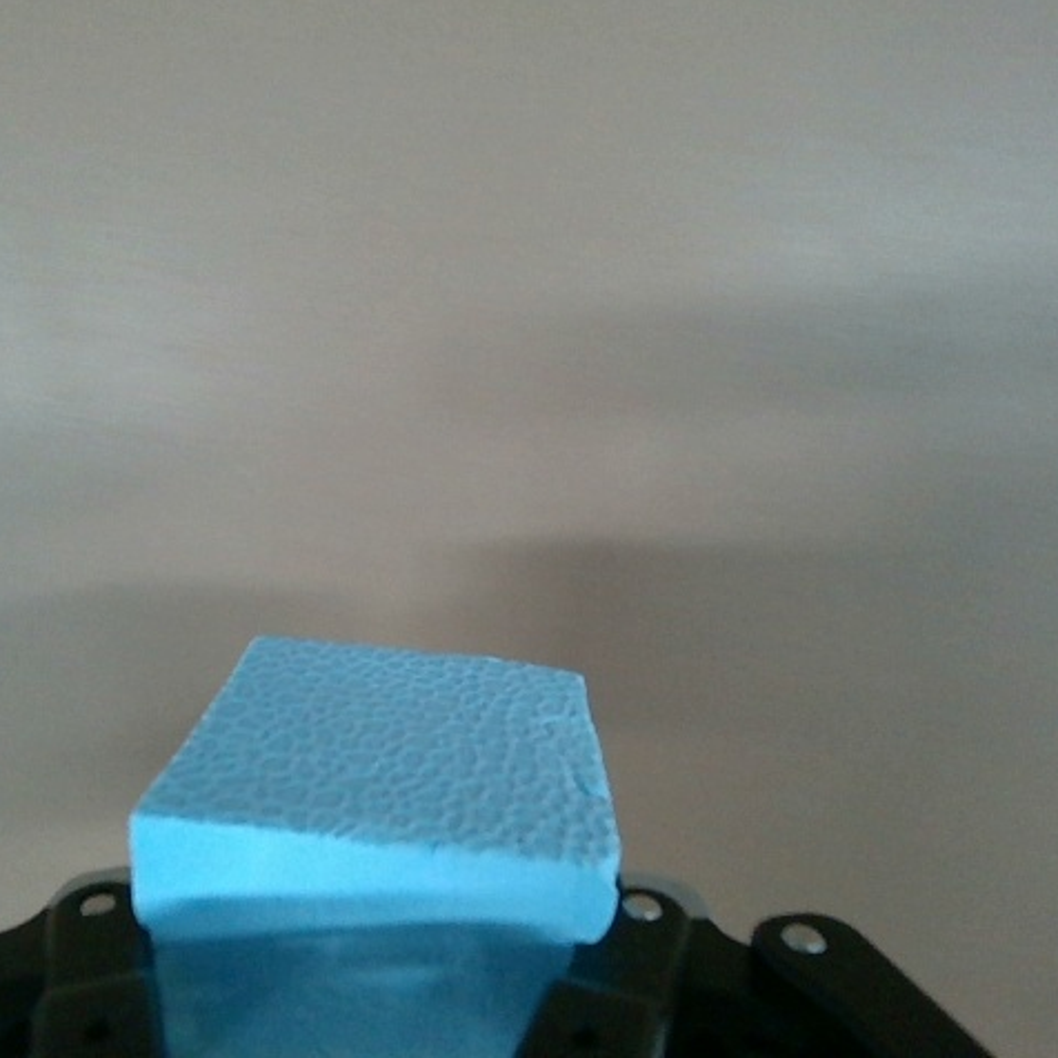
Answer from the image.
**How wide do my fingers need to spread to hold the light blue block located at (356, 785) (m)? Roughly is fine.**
Somewhere near 0.06 m.

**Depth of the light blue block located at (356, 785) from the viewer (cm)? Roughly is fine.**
That's 11 cm.

